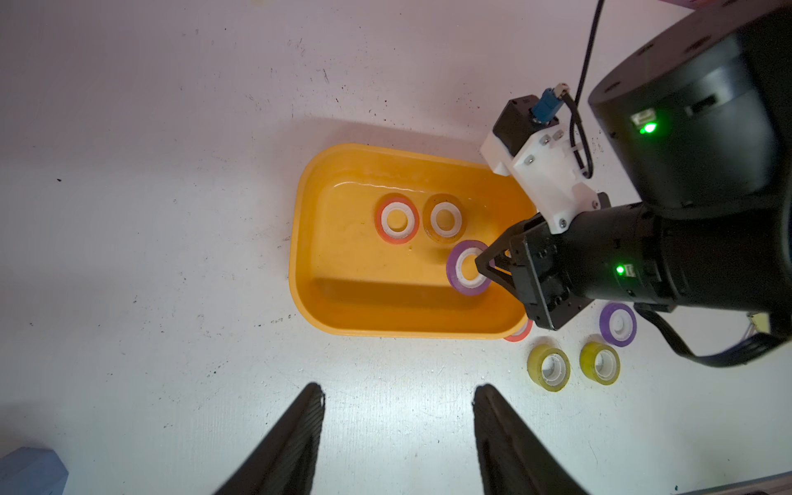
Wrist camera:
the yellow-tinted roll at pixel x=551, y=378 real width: 5.3 cm.
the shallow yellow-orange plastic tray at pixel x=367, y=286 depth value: 31.5 cm.
